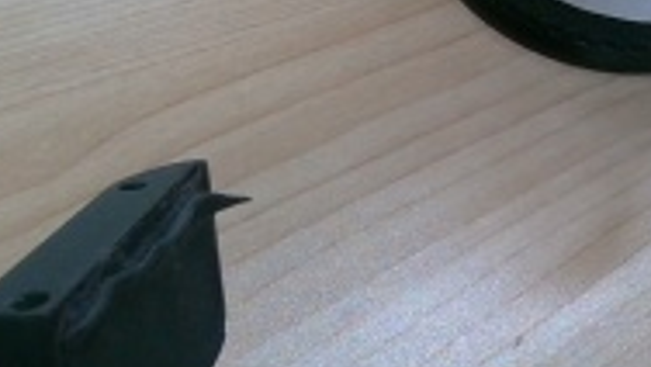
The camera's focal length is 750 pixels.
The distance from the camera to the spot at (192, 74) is 16.1 centimeters.
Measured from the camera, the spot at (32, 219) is 14.0 centimeters away.
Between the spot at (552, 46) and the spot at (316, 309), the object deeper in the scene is the spot at (552, 46).
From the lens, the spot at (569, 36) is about 16.2 centimeters away.
